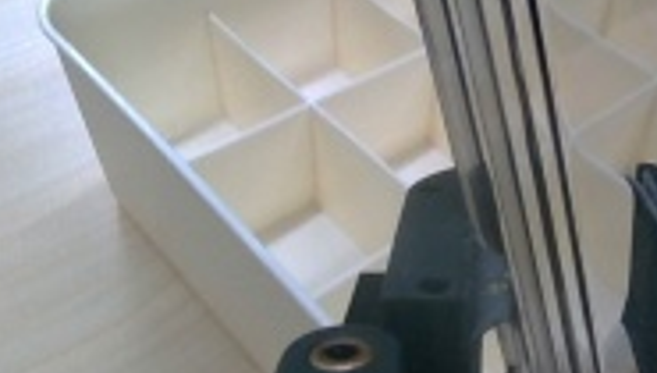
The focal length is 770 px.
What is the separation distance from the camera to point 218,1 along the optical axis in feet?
0.97

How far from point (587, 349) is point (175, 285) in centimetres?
19.7

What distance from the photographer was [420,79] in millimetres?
289

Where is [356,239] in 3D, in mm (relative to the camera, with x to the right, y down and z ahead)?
(11, 19, 276)

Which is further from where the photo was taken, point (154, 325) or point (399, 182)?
point (154, 325)

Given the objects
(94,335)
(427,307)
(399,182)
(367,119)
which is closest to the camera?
(427,307)

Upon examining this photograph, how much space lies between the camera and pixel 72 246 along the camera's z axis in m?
0.28

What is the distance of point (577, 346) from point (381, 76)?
0.19 metres

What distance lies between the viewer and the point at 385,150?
30.4 centimetres

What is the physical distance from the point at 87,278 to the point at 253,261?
0.10m

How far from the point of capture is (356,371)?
69 millimetres

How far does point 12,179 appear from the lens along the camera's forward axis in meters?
0.31

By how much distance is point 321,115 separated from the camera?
258 millimetres

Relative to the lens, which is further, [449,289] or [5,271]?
[5,271]

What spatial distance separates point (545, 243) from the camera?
8.6 centimetres

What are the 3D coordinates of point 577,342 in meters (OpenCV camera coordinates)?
(0.030, 0.019, 0.091)

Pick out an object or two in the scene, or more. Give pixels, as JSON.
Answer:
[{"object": "tray", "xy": [140, 90]}]
